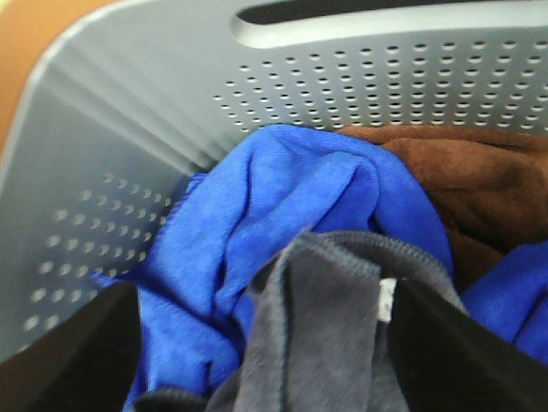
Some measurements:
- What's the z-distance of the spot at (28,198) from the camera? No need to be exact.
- approximately 164 mm
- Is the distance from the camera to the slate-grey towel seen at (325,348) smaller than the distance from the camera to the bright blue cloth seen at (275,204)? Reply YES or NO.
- YES
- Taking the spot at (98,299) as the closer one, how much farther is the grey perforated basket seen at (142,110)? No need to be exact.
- approximately 105 mm
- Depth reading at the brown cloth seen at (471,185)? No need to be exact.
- approximately 231 mm
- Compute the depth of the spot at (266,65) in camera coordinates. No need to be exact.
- approximately 196 mm
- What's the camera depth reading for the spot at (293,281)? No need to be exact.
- approximately 148 mm
